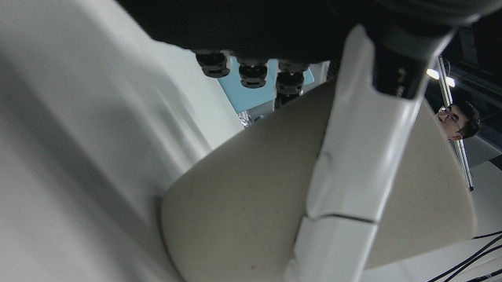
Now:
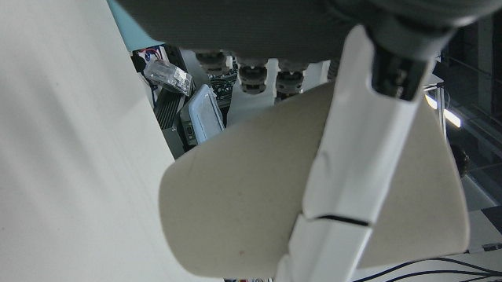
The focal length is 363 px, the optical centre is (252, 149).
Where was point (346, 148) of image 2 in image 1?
moved
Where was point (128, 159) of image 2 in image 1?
hidden
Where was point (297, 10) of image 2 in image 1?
on the gripper
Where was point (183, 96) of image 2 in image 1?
hidden
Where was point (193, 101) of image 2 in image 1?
hidden
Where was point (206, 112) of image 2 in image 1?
hidden
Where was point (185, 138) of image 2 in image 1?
hidden
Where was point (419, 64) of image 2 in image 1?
on the gripper
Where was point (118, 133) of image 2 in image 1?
hidden
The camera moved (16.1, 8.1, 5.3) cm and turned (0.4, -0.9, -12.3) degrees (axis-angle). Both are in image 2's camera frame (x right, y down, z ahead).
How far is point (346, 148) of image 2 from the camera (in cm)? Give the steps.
Same point in image 1: it moved, so can't triangulate
Estimated depth ~ 7.9 cm
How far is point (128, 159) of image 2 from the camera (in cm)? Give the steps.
Same point in image 1: hidden, so can't triangulate
Estimated depth ~ 40.9 cm
